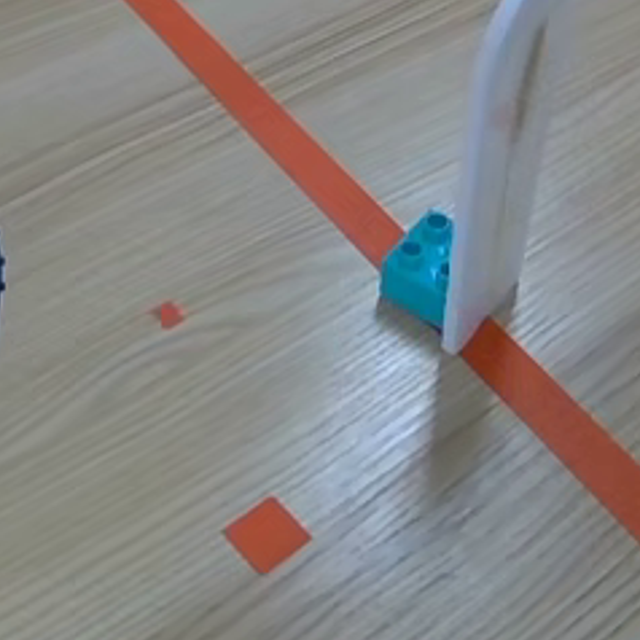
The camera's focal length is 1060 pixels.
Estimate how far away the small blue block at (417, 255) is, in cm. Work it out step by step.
Real size ≈ 3.3 cm
Opposite edges: (411, 313), (421, 222)
Apparent size = √((421 - 411)² + (313 - 222)²) = 92 px
Distance from the camera = focal length · real size / apparent size = 1060 · 3.3 / 92 = 38.0 cm
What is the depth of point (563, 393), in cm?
35.0
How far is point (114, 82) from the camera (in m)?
0.441
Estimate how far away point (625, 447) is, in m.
0.338
